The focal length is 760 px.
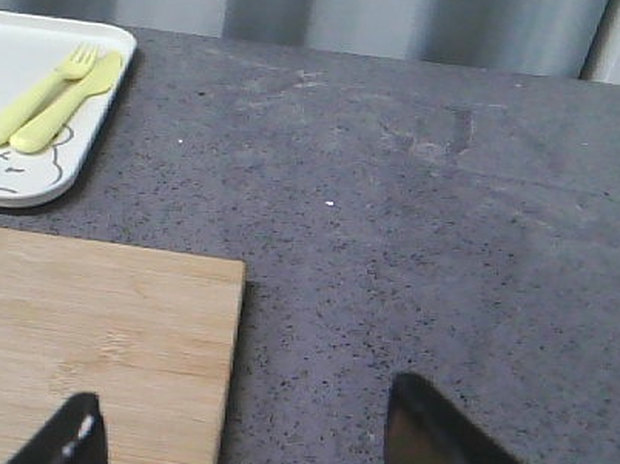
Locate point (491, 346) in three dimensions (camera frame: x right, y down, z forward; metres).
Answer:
(0.092, 0.058, 0.400)

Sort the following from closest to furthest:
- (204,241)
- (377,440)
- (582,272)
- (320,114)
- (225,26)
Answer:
(377,440), (204,241), (582,272), (320,114), (225,26)

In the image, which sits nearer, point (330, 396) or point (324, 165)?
point (330, 396)

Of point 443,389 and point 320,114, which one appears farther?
point 320,114

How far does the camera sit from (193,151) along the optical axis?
1.688 feet

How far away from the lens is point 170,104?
1.855ft

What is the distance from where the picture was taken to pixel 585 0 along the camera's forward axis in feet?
2.225

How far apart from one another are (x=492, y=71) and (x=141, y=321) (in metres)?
0.455

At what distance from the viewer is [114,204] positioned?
0.451m

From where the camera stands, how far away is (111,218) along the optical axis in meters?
0.439

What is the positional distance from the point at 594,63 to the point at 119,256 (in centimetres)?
50.2

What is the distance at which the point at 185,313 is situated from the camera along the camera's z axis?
0.359m

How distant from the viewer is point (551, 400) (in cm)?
37.6

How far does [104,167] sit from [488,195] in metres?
0.254

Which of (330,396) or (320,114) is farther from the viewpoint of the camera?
(320,114)

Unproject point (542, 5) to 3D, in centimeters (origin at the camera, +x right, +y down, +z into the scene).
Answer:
(20.0, -19.7, 68.8)

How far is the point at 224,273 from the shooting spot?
0.387 m

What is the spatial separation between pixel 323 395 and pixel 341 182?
0.189 m

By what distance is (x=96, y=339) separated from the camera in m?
0.337

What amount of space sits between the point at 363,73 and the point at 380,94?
4.0cm

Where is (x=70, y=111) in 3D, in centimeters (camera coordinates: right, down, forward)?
(-16.7, -8.4, 51.9)

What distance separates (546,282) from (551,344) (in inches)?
2.08

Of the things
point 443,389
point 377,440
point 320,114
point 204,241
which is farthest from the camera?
point 320,114
